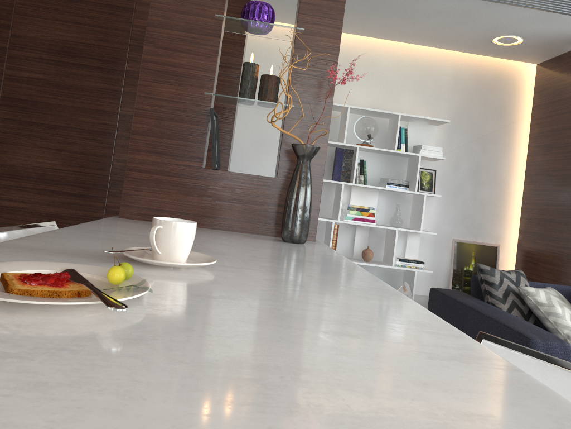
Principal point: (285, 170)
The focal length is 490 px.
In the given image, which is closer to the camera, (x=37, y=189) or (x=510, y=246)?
(x=37, y=189)

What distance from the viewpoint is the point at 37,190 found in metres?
2.95

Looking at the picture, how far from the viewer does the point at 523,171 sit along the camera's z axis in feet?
16.6

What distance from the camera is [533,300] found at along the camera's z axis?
2496mm

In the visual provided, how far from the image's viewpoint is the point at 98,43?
9.89 ft

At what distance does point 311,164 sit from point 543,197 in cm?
359

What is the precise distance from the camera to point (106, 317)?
55 cm

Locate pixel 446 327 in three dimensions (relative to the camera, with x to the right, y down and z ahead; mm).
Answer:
(237, 230, 726)

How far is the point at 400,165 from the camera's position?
4944 mm

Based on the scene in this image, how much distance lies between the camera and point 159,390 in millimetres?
382

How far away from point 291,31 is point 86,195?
179cm

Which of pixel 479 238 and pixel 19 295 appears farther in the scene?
pixel 479 238

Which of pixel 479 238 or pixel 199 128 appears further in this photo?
pixel 479 238

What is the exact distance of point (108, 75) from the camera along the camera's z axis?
9.89 ft

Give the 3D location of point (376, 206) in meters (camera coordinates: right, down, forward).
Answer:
(0.90, 0.36, 4.87)

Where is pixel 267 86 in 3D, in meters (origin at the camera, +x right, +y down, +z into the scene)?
(-0.07, -0.32, 1.86)

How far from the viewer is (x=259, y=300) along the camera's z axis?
2.42 ft

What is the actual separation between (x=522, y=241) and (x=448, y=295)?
2630 mm

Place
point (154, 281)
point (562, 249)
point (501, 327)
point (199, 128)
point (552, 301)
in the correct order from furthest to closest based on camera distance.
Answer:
point (562, 249), point (552, 301), point (501, 327), point (199, 128), point (154, 281)

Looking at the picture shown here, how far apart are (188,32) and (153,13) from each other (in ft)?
0.47

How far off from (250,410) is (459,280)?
496 cm

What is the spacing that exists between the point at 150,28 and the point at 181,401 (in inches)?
65.4

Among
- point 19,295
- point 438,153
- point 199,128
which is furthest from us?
point 438,153
